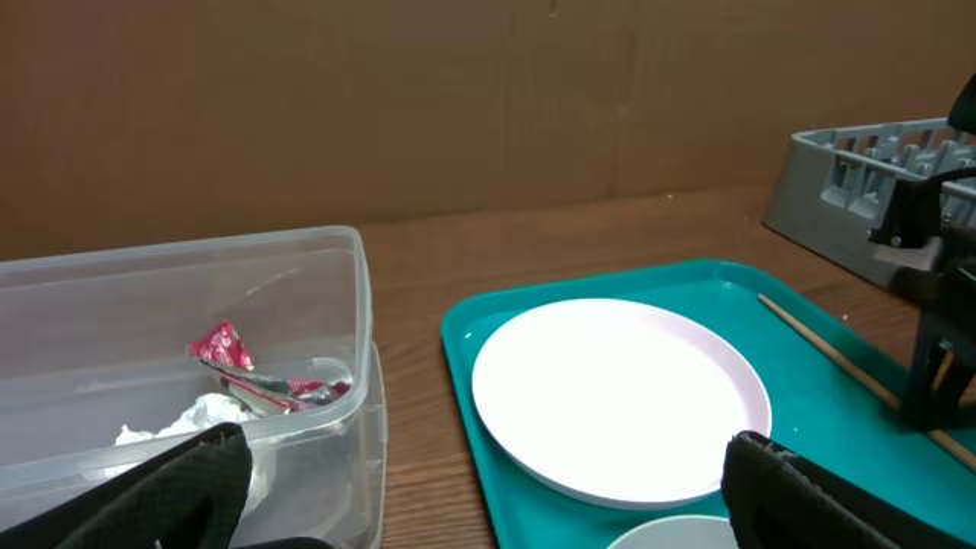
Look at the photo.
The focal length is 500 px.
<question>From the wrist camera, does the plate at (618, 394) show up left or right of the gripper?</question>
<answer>right</answer>
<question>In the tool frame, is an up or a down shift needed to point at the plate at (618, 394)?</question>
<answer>down</answer>
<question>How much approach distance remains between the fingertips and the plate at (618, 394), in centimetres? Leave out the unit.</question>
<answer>19.7</answer>
